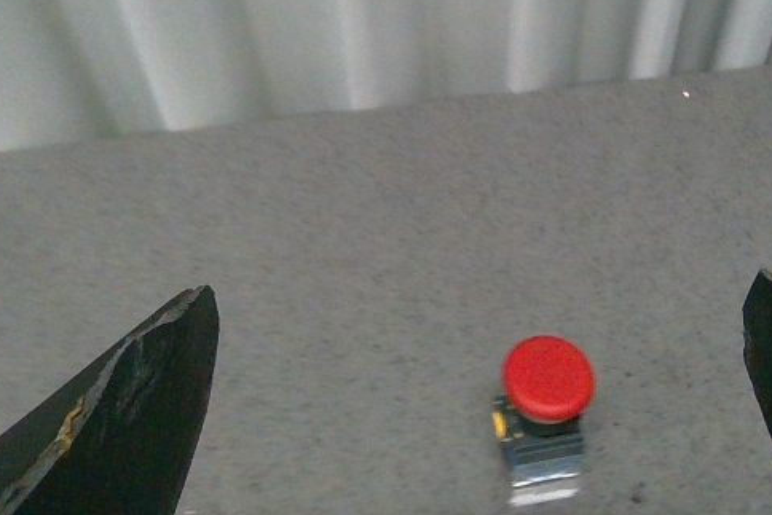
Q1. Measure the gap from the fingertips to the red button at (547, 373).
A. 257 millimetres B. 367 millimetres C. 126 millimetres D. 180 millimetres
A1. D

